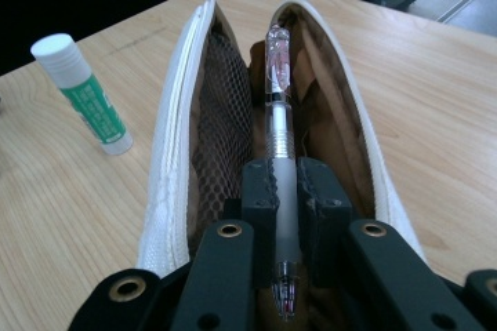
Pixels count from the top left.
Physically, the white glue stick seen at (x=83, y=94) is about 10 cm in length.
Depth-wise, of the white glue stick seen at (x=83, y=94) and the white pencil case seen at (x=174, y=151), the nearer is the white pencil case.
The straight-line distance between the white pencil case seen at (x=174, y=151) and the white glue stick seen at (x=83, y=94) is 14 cm.
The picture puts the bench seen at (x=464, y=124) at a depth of 24 cm.
